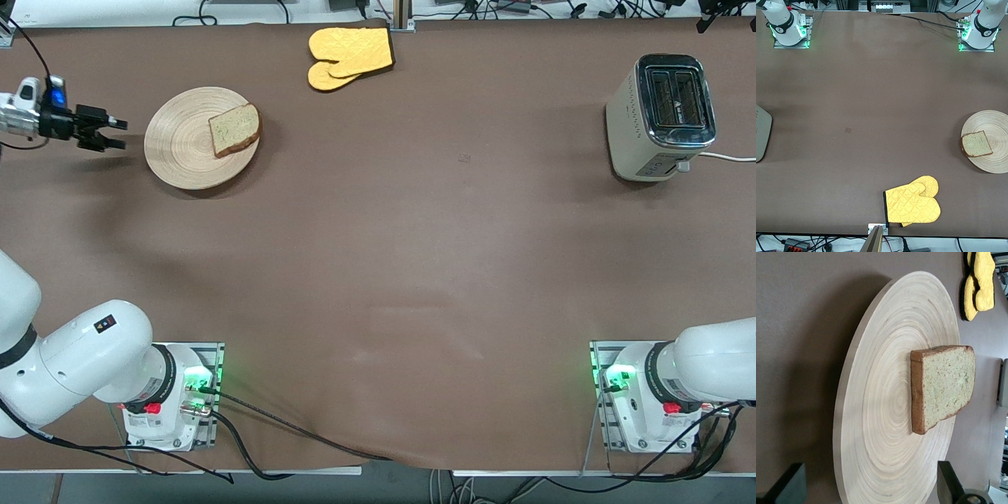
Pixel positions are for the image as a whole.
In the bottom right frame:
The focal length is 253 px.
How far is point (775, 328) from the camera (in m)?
0.170
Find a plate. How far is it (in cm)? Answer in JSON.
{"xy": [886, 430], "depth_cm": 29.6}
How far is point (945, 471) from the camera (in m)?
0.136
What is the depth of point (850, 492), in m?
0.207
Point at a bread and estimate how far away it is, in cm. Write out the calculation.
Pixel: (944, 386)
Edges: (942, 346), (944, 419)
Span in the image = √((944 - 942)² + (419 - 346)²) = 73 px
Physical span ≈ 11.0 cm
Distance = focal length · physical span / span in the image = 253 · 11.0 / 73 = 38.1 cm
